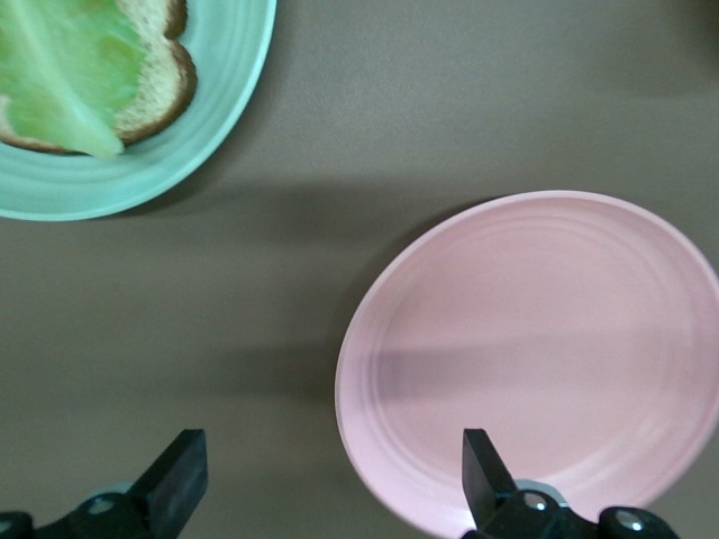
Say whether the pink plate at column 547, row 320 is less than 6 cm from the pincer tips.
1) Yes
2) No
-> 2) No
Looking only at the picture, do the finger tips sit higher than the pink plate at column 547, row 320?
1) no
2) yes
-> 1) no
